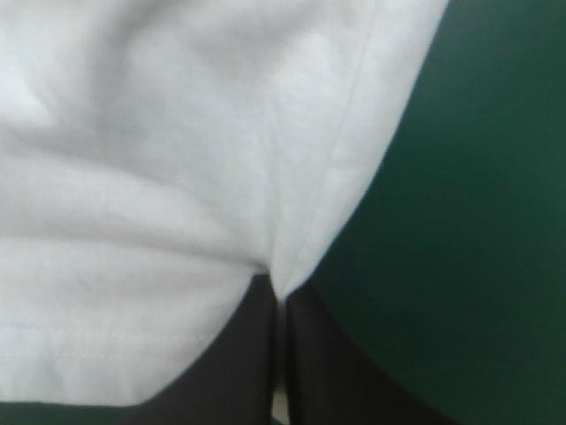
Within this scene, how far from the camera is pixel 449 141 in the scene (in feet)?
0.323

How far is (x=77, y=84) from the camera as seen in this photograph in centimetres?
9.8

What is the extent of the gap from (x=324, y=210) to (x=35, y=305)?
0.273 ft

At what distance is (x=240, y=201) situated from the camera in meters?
0.112

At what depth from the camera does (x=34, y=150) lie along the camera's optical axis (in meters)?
0.105

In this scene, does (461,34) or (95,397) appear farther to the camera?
(95,397)

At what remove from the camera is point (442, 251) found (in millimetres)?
112

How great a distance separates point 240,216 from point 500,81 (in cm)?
6.6

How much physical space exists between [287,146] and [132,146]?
0.124ft

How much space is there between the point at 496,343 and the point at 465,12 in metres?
0.091

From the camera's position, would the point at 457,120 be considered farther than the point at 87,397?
No

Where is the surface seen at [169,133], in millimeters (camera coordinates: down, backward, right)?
(-14, -105, -26)

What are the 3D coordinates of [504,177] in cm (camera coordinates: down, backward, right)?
(-0.3, -10.2, 5.2)

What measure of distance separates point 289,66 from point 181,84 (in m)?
0.025

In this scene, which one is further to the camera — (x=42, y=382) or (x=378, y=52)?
(x=42, y=382)

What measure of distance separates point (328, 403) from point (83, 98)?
81 mm

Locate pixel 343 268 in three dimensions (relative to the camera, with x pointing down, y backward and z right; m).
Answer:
(0.021, -0.115, 0.017)

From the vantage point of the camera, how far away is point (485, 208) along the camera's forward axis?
10.6cm

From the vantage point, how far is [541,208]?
0.105 metres

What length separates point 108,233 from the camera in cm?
11.4

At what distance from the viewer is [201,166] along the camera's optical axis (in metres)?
0.109
